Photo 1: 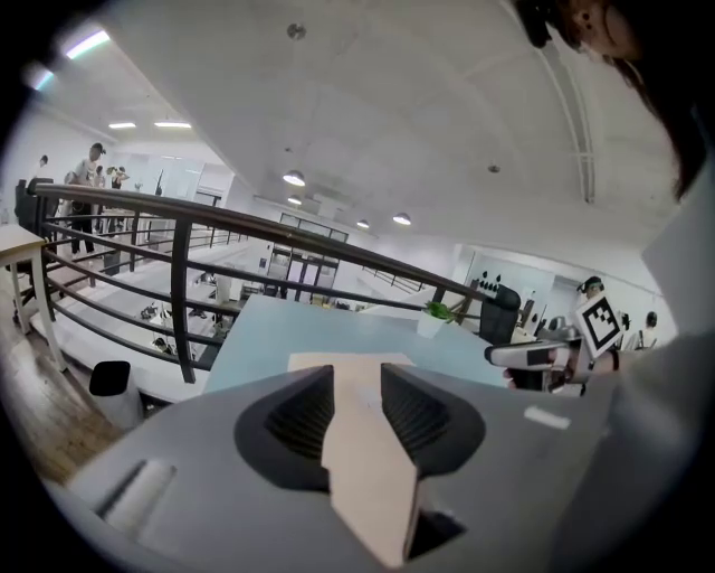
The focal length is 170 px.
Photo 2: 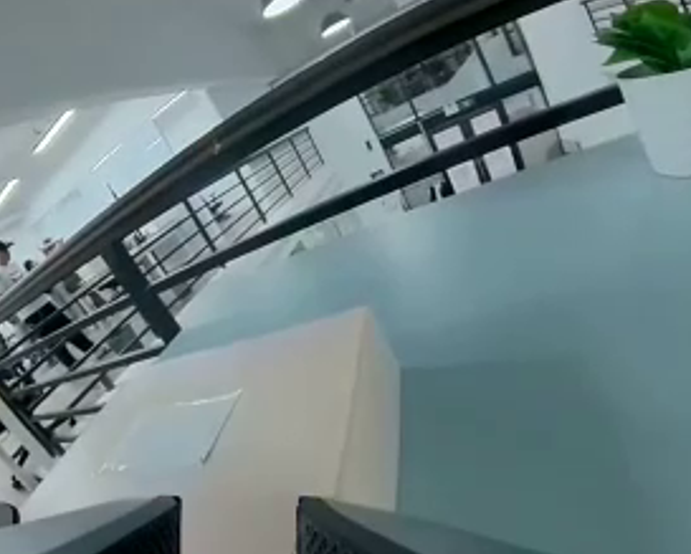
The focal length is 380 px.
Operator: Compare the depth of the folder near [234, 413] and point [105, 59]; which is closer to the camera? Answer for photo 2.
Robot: the folder near [234, 413]
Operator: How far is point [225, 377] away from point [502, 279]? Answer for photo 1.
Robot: 6186 millimetres
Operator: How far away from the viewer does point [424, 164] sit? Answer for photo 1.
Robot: 3251 millimetres
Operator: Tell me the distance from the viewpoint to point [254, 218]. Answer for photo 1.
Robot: 534 millimetres
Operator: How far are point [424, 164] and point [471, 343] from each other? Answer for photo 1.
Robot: 4079 millimetres
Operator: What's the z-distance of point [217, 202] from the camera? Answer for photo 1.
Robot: 3800 millimetres
